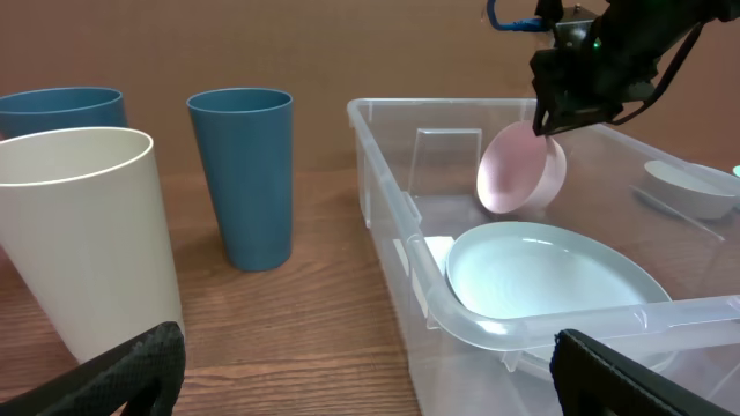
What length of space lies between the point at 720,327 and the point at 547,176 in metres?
0.273

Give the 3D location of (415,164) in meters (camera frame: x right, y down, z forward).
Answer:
(0.060, -0.060, 0.508)

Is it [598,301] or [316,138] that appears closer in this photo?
[598,301]

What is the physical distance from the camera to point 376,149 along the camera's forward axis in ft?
1.048

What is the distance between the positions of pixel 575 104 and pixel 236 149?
0.955 ft

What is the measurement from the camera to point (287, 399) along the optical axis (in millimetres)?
260

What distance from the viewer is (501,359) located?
0.557ft

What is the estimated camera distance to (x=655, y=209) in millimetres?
346

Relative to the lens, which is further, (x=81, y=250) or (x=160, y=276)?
(x=160, y=276)

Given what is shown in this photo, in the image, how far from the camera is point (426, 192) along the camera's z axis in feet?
1.738

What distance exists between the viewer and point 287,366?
283mm

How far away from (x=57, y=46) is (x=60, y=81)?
1.73 inches

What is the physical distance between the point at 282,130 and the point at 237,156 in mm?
43

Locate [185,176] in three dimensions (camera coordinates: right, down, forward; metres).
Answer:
(-0.282, -0.050, 0.568)

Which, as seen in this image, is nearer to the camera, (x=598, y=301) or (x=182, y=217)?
(x=598, y=301)

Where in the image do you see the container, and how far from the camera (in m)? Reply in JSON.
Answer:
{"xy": [393, 220], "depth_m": 0.235}

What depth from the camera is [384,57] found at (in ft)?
1.788

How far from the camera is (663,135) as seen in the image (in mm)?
693
